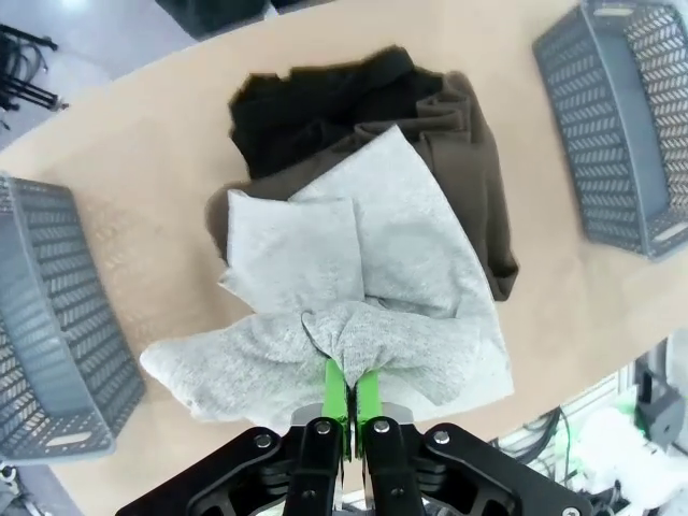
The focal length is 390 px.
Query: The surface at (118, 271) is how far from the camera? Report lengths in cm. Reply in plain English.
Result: About 40.9 cm from the camera.
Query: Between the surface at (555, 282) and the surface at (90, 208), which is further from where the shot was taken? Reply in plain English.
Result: The surface at (555, 282), I'd say.
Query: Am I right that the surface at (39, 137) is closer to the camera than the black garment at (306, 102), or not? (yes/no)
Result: No
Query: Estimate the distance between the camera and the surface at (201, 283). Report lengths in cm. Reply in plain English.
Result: Maybe 42.0 cm.
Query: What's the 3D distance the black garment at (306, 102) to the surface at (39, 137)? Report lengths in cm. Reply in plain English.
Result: About 36.5 cm.
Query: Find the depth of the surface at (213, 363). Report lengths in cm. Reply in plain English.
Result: The depth is 15.0 cm.
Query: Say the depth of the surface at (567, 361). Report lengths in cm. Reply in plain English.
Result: Its depth is about 48.1 cm.
